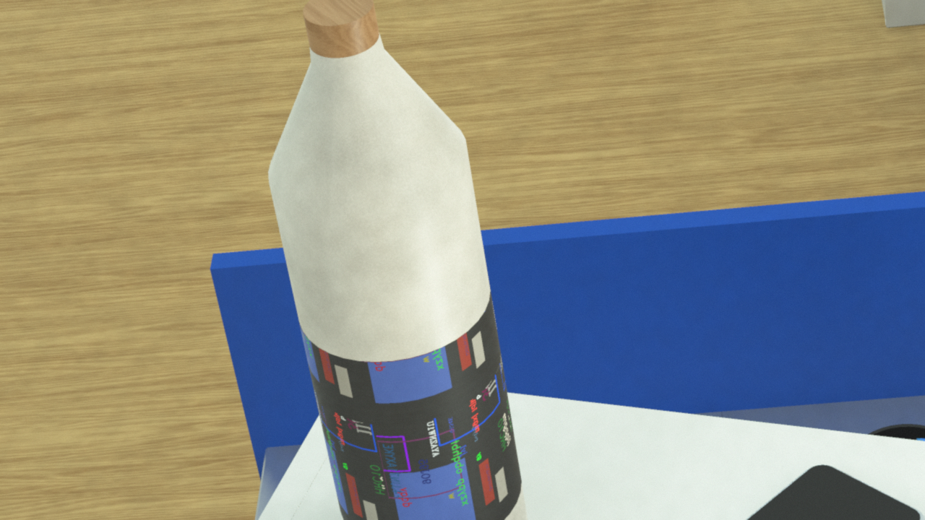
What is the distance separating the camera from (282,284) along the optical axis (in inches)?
80.69

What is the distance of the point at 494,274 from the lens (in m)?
2.035

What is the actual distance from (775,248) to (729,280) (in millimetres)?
45

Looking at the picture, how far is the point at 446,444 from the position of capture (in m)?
1.214

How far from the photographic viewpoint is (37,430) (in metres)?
3.542

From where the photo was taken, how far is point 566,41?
163.28 inches

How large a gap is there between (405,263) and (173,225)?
2763mm

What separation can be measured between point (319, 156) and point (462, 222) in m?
0.072

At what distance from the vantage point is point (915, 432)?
1.899 m

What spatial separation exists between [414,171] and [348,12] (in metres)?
0.073

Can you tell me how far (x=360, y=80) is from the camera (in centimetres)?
112.8

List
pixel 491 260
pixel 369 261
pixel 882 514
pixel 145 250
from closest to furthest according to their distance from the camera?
1. pixel 369 261
2. pixel 882 514
3. pixel 491 260
4. pixel 145 250

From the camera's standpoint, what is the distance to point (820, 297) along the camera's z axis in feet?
6.680

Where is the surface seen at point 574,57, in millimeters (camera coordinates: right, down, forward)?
(172, -310, 4107)

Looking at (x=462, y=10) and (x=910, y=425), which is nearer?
(x=910, y=425)

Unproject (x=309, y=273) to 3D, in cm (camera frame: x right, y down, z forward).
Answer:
(-6.7, 0.6, 116.8)

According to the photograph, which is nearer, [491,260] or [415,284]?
[415,284]
